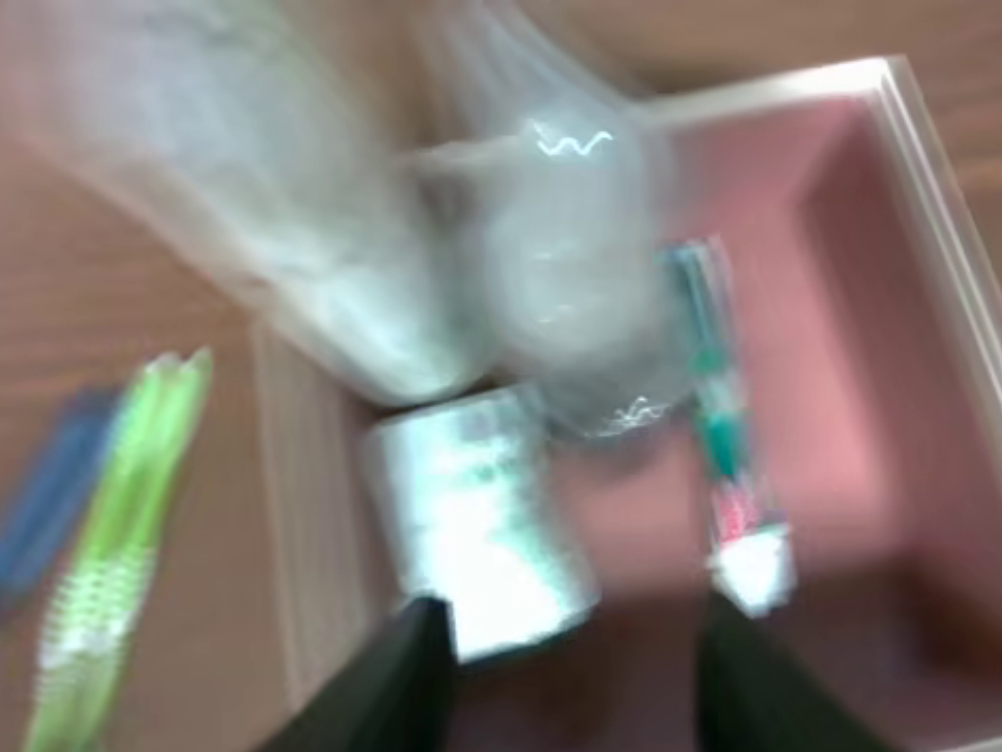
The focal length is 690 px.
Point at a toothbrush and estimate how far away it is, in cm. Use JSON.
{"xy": [115, 562], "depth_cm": 28.0}
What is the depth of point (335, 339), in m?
0.206
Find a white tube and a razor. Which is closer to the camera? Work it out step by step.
White tube: at (477, 520), depth ≈ 23.7 cm
Razor: at (20, 528), depth ≈ 28.5 cm
Compare the depths: 23.7 < 28.5
Closer: white tube
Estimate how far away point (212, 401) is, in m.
0.294
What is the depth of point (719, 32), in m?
0.321
